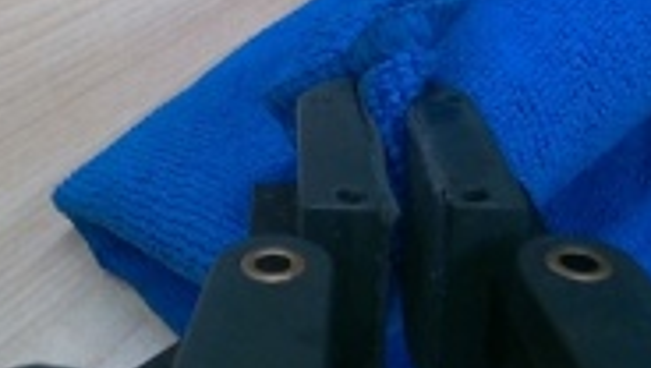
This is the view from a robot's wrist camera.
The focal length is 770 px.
nearer of the spot at pixel (422, 327) and the spot at pixel (235, 327)	spot at pixel (235, 327)
the spot at pixel (603, 299)/the spot at pixel (440, 129) closer to camera	spot at pixel (603, 299)
sensor-to-spot at pixel (433, 224) distance (inches)	3
distance camera to the spot at pixel (617, 107) (inches)	5
